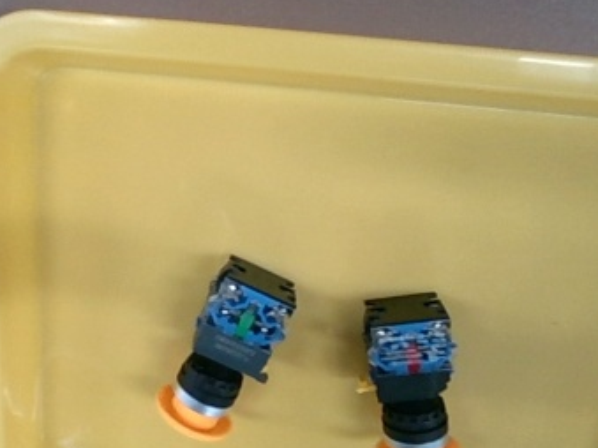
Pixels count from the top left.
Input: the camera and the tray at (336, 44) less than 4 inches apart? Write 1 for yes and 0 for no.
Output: 0
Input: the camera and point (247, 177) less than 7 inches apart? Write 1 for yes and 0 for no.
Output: 0
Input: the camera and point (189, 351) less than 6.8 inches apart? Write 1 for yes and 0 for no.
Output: 0
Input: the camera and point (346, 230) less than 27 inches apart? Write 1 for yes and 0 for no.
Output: 1
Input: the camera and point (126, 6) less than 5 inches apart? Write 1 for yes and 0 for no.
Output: 0
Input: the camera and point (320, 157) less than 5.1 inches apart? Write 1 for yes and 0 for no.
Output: 0
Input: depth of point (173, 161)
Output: ~11.6 inches
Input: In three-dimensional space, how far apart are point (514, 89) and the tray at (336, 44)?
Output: ~2.6 inches
